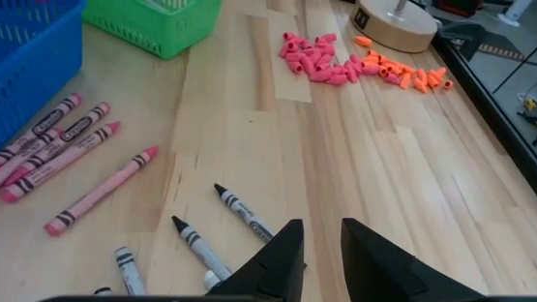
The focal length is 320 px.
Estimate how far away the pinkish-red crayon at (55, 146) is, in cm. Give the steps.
Actual size ≈ 9.2 cm
Endpoints: (7, 184), (108, 105)
Size in the image = √((108 - 7)² + (184 - 105)²) = 128 px
Distance = focal length · actual size / size in the image = 320 · 9.2 / 128 = 23.0 cm
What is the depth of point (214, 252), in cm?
21.0
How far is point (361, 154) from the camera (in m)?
0.312
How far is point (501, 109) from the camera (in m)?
0.410
